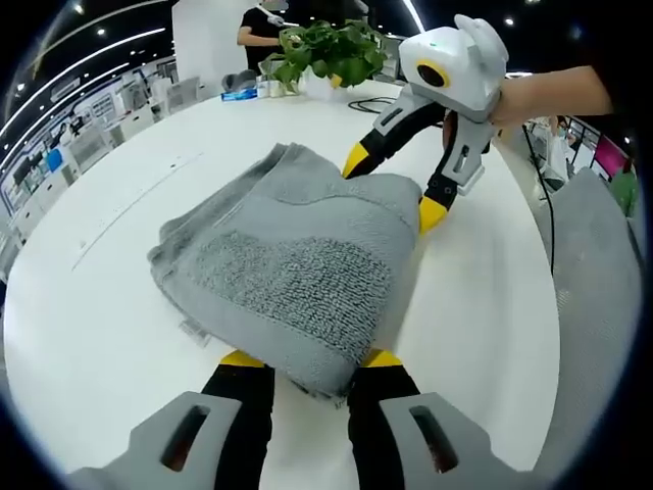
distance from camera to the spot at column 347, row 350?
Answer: The depth is 3 inches.
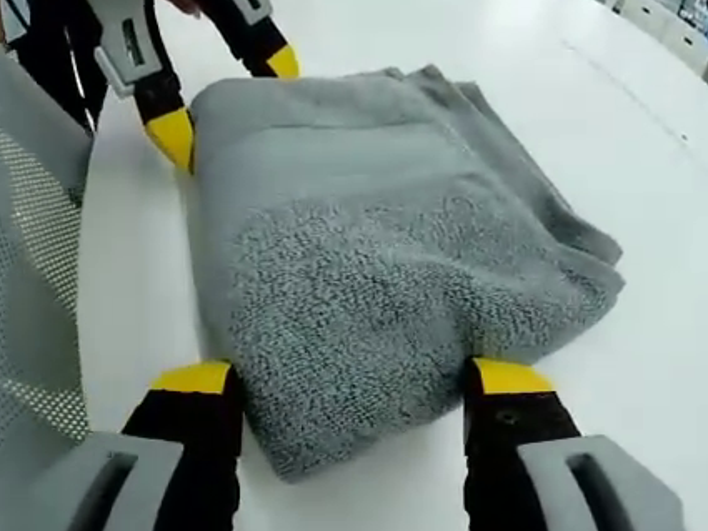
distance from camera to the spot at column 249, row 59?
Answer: The depth is 7 inches.
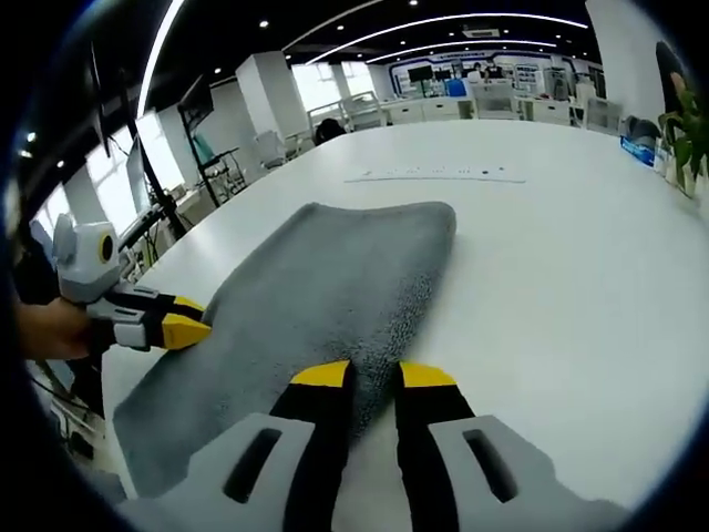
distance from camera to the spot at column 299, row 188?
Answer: The depth is 18 inches.
